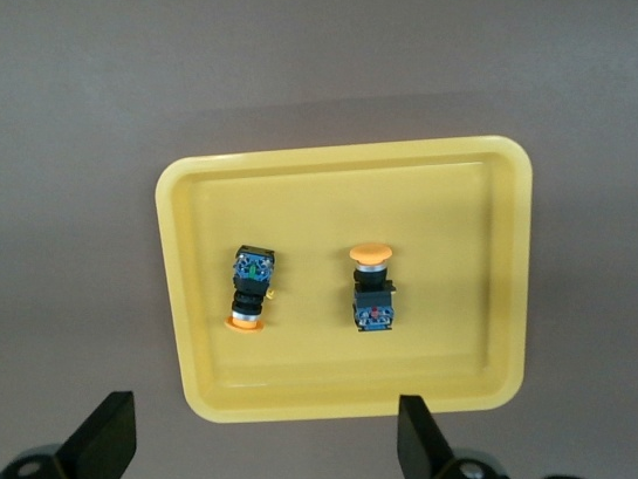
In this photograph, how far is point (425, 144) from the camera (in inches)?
15.73

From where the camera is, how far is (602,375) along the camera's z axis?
47.4 cm

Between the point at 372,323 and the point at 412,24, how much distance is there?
27.1 cm

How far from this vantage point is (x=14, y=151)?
417 millimetres

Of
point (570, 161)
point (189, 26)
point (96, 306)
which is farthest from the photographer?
point (96, 306)

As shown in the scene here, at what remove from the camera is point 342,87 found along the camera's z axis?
40.8cm

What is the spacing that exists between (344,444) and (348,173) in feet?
0.957

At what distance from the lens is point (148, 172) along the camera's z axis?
0.424 metres

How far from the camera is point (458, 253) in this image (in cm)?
44.4

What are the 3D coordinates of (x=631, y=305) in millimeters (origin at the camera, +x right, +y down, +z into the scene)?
(309, 65, 457)

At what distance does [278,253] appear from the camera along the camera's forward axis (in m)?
0.442

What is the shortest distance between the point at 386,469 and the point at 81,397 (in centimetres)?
34.3

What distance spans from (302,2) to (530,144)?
24.1 centimetres

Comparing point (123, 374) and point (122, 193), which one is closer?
point (122, 193)

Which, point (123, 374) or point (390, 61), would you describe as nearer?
point (390, 61)

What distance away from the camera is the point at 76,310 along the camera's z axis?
0.454 meters

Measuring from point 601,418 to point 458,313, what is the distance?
0.198 metres

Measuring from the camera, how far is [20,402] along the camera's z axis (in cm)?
47.7

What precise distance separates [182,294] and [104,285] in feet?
0.303

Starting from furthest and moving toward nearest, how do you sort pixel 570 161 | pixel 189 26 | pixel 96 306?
pixel 96 306, pixel 570 161, pixel 189 26

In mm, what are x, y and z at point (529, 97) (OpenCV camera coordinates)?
(189, -127, 411)

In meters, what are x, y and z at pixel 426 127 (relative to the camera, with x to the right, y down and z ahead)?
(0.098, -0.102, 0.416)

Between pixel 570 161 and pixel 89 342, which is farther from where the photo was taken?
pixel 89 342
